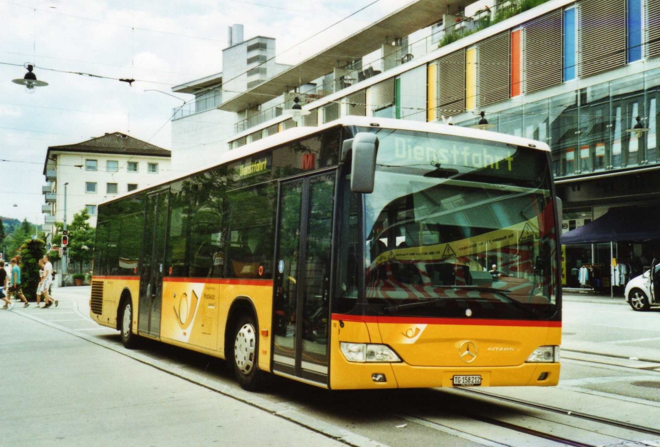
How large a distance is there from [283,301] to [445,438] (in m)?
2.45

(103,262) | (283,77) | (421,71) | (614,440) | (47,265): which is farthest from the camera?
(283,77)

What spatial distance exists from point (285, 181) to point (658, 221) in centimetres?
2457

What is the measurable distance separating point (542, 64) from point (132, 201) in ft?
69.7

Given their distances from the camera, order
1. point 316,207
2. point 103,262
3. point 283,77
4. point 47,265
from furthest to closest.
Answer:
1. point 283,77
2. point 47,265
3. point 103,262
4. point 316,207

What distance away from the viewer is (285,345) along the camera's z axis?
25.5 ft

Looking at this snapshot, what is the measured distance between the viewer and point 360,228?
22.3ft

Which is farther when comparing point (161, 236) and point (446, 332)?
point (161, 236)

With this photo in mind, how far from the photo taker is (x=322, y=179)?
744 centimetres

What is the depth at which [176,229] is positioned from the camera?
457 inches

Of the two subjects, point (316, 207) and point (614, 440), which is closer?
point (614, 440)

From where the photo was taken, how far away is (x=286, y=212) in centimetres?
816

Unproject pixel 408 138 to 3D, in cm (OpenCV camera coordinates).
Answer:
(75, -80, 718)

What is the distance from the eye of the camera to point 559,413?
734cm

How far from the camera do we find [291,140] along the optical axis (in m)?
8.29

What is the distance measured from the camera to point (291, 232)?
800 centimetres

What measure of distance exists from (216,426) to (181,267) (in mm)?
4775

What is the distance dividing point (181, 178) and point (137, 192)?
2.67m

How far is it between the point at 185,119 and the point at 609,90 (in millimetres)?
56043

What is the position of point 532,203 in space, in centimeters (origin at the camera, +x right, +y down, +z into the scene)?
(197, -19, 738)

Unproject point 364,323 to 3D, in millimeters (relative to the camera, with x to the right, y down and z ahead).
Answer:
(299, 874, 6625)

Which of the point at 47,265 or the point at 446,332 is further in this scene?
the point at 47,265

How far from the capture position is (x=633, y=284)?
76.6ft
